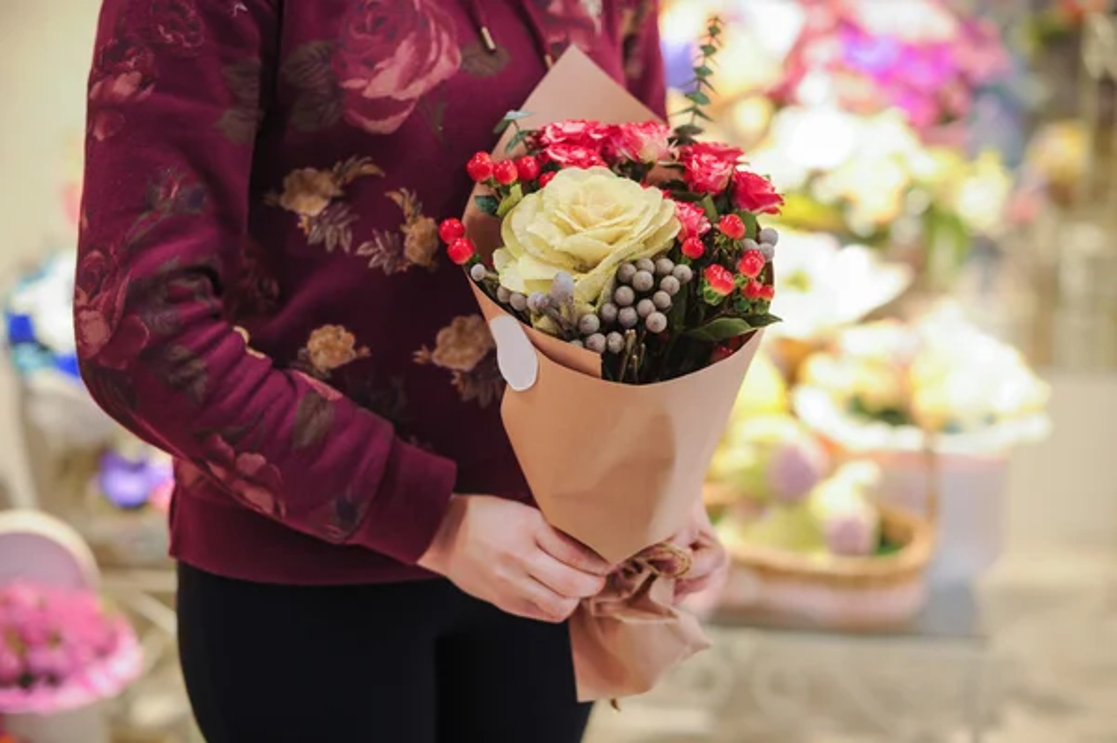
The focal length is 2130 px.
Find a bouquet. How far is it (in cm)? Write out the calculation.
Position in the image: (620, 336)
Opposite edges: (604, 73), (637, 688)
Span in the image = √((637 - 604)² + (688 - 73)²) = 616 px
Real span ≈ 40.9 cm
Depth = focal length × real span / span in the image = 2130 × 40.9 / 616 = 141.4 cm
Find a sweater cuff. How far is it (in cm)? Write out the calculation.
Position in the image: (408, 503)
Opposite edges: (384, 553), (432, 455)
Span in the image = √((432 - 384)² + (553 - 455)²) = 109 px
Real span ≈ 7.7 cm
Depth = focal length × real span / span in the image = 2130 × 7.7 / 109 = 150.5 cm
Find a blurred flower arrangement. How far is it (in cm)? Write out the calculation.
Position in the image: (922, 388)
Opposite edges: (801, 382), (1047, 395)
Span in the image = √((1047 - 801)² + (395 - 382)²) = 246 px
Real span ≈ 33.0 cm
Depth = focal length × real span / span in the image = 2130 × 33.0 / 246 = 285.7 cm
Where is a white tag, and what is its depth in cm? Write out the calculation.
Position in the image: (514, 354)
Opposite edges: (501, 317), (527, 388)
Span in the image = √((527 - 501)² + (388 - 317)²) = 76 px
Real span ≈ 5.0 cm
Depth = focal length × real span / span in the image = 2130 × 5.0 / 76 = 140.1 cm
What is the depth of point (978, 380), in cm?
278.2
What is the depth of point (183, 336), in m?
1.40
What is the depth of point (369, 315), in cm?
152.2
